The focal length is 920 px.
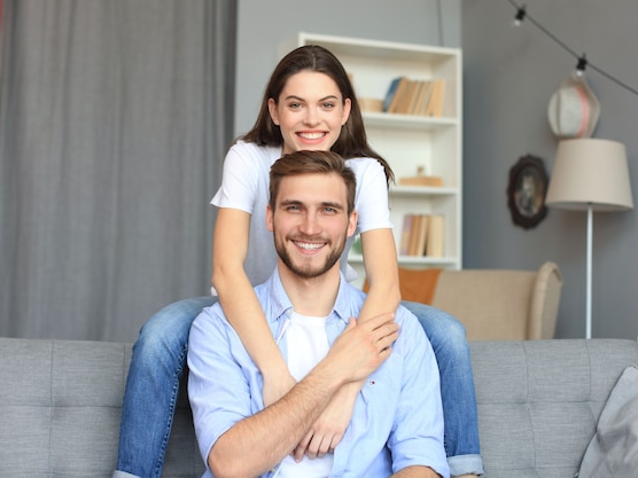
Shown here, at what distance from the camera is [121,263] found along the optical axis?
4.64 metres

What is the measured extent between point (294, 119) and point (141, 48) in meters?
2.80

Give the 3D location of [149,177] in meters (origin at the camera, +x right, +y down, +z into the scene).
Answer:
(-0.86, -0.32, 4.68)

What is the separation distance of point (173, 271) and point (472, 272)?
5.13 feet

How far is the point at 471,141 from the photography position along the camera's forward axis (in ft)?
16.9

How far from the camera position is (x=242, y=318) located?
6.16 ft

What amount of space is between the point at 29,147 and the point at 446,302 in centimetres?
218

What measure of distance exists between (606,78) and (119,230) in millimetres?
2441

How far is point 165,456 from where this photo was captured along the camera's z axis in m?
1.99

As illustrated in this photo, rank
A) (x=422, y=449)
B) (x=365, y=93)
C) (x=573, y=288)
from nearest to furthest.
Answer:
(x=422, y=449)
(x=573, y=288)
(x=365, y=93)

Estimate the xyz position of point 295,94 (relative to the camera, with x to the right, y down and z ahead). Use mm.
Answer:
(-54, -334, 2119)

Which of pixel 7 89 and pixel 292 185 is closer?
pixel 292 185

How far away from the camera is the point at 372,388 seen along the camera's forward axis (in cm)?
189

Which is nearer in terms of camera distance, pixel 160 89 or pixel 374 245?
pixel 374 245

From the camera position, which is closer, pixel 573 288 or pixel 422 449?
pixel 422 449

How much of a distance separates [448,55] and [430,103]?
296 mm

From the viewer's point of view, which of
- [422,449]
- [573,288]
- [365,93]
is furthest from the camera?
[365,93]

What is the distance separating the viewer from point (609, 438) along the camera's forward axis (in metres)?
2.10

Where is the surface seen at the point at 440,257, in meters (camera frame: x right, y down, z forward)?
(0.65, 0.10, 4.96)

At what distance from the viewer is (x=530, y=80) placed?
4.60 m

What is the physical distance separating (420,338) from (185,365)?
51 centimetres

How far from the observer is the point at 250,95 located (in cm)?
490

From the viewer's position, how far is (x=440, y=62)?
17.0 feet
